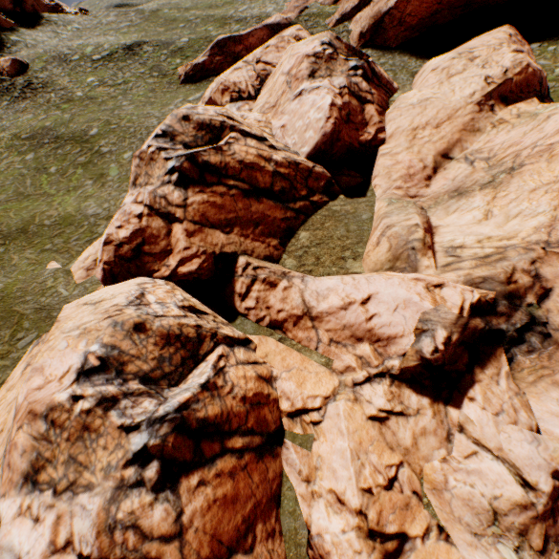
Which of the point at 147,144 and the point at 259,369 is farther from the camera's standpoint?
the point at 147,144

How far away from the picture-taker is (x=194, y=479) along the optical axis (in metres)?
10.6

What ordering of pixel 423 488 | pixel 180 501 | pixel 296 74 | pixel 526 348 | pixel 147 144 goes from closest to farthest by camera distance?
pixel 180 501 → pixel 423 488 → pixel 526 348 → pixel 147 144 → pixel 296 74

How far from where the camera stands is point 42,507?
31.0ft

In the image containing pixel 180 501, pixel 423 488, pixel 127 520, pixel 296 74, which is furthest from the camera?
pixel 296 74

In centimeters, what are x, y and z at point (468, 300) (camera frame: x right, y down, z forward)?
(872, 99, 1390)

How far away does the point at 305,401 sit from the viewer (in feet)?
48.0

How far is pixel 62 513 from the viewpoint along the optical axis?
30.4ft

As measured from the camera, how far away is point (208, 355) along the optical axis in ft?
46.1

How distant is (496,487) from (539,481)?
4.76ft

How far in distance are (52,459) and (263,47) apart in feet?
139

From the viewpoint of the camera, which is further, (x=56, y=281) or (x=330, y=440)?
(x=56, y=281)

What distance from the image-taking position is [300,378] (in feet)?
50.4

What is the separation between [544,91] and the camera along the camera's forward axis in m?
24.1

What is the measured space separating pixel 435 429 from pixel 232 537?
9161mm

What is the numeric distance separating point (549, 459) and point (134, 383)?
16.0 m

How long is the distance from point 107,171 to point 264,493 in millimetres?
30661

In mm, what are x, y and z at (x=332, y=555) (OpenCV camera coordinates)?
(1942, 10197, 10924)

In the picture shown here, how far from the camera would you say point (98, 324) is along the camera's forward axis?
1308 cm

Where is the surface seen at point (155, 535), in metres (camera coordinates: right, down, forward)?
(-3.87, 8.00, 9.36)

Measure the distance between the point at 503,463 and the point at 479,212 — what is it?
1310 cm

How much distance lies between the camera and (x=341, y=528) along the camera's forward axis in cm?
1099

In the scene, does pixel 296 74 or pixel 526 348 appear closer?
pixel 526 348
